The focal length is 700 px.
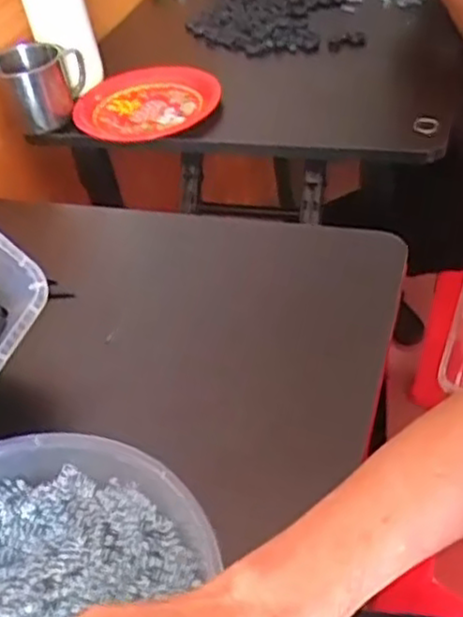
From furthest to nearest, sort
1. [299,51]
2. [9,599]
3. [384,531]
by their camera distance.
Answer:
[299,51], [9,599], [384,531]

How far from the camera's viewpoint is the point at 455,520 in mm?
340

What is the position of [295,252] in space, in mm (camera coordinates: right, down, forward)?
(60, -52, 646)

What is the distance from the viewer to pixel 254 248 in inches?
25.93

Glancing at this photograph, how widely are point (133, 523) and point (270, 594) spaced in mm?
144

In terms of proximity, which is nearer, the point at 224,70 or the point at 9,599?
the point at 9,599

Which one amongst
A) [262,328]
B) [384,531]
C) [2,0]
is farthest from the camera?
[2,0]

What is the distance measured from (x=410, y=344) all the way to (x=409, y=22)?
78.7 cm

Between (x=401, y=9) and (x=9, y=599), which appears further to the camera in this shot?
(x=401, y=9)

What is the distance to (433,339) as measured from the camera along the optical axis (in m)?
1.22

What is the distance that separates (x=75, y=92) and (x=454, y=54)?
1.501 ft

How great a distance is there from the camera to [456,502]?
339 mm

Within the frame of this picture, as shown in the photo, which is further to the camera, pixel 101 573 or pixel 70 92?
pixel 70 92

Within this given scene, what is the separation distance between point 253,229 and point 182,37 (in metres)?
0.43

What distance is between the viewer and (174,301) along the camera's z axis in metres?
0.70

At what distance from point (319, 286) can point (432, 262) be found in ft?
1.69

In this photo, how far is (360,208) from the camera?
1.04m

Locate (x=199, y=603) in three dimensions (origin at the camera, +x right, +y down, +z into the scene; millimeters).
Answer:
(-13, 122, 295)

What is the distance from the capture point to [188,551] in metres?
0.40

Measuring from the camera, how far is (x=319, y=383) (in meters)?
0.70

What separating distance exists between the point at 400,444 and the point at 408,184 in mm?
673

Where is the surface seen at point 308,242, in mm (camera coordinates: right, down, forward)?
(71, -60, 636)

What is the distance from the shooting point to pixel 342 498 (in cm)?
33.1
